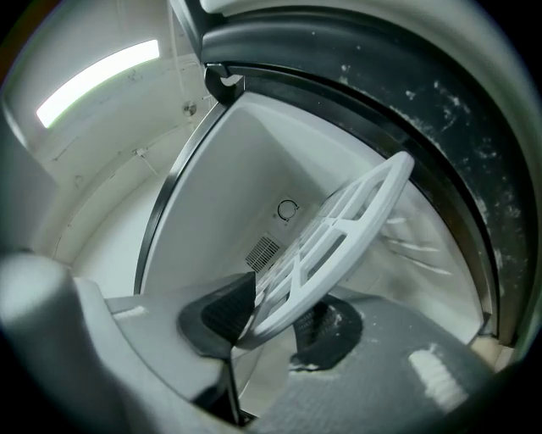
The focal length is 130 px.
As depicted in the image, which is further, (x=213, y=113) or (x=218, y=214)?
(x=218, y=214)

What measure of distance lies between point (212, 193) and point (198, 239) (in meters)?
0.071

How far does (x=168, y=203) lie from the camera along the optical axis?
0.322ft

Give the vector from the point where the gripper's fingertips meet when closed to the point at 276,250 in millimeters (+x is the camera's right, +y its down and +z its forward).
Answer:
(18, 30, 167)

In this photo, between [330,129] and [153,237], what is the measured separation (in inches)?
6.99

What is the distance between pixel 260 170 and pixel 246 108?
0.080 meters

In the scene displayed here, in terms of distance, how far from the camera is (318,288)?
0.055 metres

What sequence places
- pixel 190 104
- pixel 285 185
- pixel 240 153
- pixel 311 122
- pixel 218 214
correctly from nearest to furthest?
pixel 311 122, pixel 240 153, pixel 218 214, pixel 285 185, pixel 190 104

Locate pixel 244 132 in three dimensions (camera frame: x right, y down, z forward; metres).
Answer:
(-0.024, -0.072, 0.103)

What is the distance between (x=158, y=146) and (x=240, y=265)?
1.913 metres

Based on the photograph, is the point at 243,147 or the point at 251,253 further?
the point at 251,253

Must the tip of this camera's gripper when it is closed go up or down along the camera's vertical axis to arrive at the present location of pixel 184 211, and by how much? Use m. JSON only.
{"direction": "up", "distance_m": 0.054}

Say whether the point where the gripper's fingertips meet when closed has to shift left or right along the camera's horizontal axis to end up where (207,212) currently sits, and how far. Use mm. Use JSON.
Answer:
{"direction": "left", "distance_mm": 66}

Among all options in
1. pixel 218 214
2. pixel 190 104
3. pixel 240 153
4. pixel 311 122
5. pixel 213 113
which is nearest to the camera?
pixel 311 122

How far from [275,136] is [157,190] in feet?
6.357

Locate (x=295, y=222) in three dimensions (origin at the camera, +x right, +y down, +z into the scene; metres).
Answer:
(0.051, 0.021, 0.262)

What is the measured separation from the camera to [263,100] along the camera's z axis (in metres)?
0.076

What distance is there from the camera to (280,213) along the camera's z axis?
27.0 centimetres

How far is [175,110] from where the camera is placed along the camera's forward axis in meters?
1.120

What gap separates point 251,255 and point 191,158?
0.802 feet

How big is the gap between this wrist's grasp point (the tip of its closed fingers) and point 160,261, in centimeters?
12.5

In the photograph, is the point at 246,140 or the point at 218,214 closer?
the point at 246,140

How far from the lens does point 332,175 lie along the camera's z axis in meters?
0.104

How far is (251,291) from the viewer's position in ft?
0.318

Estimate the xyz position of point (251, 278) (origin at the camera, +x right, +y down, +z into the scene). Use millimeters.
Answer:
(-16, 53, 96)

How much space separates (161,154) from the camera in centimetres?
131.1

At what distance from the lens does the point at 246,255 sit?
0.956 ft
